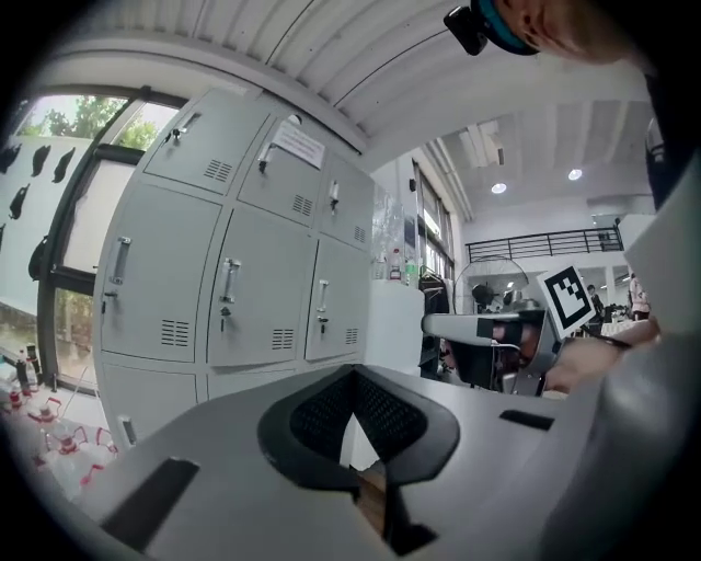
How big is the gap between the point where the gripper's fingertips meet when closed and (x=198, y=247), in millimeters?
468

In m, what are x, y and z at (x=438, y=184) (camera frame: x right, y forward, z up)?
(2.517, 3.957, 2.766)

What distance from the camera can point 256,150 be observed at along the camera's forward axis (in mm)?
423

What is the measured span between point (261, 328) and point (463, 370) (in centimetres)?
46.8

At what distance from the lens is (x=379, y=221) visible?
942 mm

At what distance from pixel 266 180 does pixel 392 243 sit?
0.796 meters

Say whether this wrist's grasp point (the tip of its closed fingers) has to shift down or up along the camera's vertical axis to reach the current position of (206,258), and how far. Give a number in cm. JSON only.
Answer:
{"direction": "up", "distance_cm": 11.6}

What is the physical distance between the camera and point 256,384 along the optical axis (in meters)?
0.405

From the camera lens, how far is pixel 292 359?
0.491m

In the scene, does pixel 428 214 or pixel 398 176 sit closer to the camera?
pixel 398 176

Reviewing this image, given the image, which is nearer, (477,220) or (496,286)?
(496,286)

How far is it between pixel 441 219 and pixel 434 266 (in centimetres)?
210.2

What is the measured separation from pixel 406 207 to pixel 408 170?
81.9cm

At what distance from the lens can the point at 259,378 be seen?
1.349 ft

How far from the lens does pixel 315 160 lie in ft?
1.904

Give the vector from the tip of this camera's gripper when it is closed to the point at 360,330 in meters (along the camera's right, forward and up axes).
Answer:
(0.042, 0.599, -0.157)

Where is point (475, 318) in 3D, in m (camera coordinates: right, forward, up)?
(0.122, 0.136, -0.035)

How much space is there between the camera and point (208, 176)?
0.333m

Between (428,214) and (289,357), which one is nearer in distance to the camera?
(289,357)

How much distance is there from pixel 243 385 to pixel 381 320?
58.3 centimetres

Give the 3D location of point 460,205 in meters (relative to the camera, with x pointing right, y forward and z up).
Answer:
(3.798, 4.756, 2.638)

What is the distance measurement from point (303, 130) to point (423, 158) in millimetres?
3591

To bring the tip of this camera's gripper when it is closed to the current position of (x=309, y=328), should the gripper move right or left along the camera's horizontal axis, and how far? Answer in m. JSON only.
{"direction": "left", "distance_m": 0.142}

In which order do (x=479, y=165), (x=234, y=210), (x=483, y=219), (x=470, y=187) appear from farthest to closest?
(x=483, y=219) → (x=470, y=187) → (x=479, y=165) → (x=234, y=210)

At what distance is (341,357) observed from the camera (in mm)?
626

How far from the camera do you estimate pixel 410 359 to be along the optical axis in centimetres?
92.3

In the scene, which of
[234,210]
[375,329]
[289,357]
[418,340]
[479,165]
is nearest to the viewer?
[234,210]
